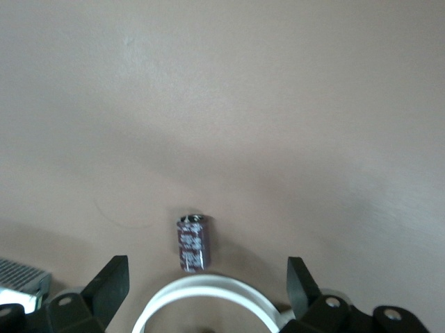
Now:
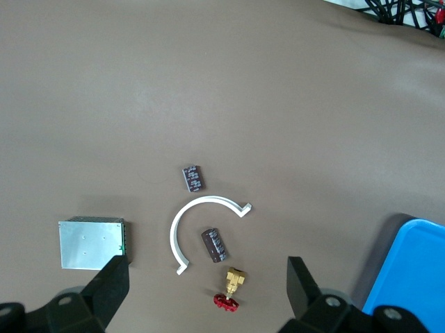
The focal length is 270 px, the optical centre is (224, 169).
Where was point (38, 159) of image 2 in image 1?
out of view
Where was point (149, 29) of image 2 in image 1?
out of view
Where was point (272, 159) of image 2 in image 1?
[358, 239]
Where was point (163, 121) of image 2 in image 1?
[163, 113]
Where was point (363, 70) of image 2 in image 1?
out of view
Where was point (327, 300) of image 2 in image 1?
on the gripper
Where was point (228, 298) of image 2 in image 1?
out of view
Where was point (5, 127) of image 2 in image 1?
out of view
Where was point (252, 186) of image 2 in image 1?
hidden
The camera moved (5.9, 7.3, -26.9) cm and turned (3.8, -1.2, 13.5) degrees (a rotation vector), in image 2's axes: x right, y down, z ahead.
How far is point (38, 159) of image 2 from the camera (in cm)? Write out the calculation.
Same point in image 1: out of view, so can't triangulate
Depth by eye: about 56.0 cm
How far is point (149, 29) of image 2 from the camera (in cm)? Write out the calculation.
Same point in image 1: out of view, so can't triangulate
Depth by eye: about 52.0 cm
